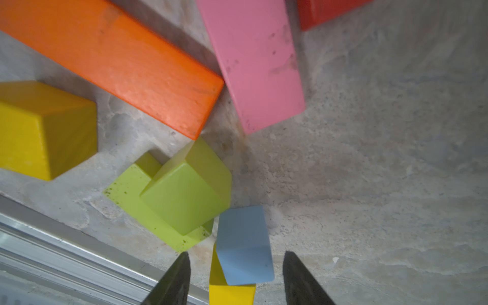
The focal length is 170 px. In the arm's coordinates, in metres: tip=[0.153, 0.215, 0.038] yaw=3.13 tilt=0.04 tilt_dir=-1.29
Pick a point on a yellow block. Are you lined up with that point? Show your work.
Yellow block: pixel (231, 292)
Where the gripper would land: (237, 259)
Error right in the image ≈ -0.003 m
Error up in the image ≈ -0.027 m
Image right, in the arm's axes = (cos(yaw), sin(yaw)) = (cos(3.13), sin(3.13)) = (-1.000, 0.012)
Image up, in the arm's axes = (-sin(yaw), cos(yaw)) = (-0.012, -1.000)
Move = error right * image right + error up * image up = -0.003 * (-1.000, 0.012) + (-0.027) * (-0.012, -1.000) = (0.003, 0.027) m
Target = tip + move = (0.153, 0.215) + (0.003, 0.027) = (0.156, 0.242) m
Distance to move = sqrt(0.003^2 + 0.027^2) = 0.027 m
Lined up (within 0.02 m)? 0.027 >= 0.02, so no
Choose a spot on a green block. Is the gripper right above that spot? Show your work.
Green block: pixel (184, 195)
Where the gripper would land: (237, 259)
Error right in the image ≈ -0.024 m
Error up in the image ≈ 0.039 m
Image right, in the arm's axes = (cos(yaw), sin(yaw)) = (cos(3.13), sin(3.13)) = (-1.000, 0.012)
Image up, in the arm's axes = (-sin(yaw), cos(yaw)) = (-0.012, -1.000)
Move = error right * image right + error up * image up = -0.024 * (-1.000, 0.012) + 0.039 * (-0.012, -1.000) = (0.024, -0.039) m
Target = tip + move = (0.153, 0.215) + (0.024, -0.039) = (0.177, 0.176) m
Distance to move = sqrt(0.024^2 + (-0.039)^2) = 0.046 m
Lined up (within 0.02 m)? 0.046 >= 0.02, so no
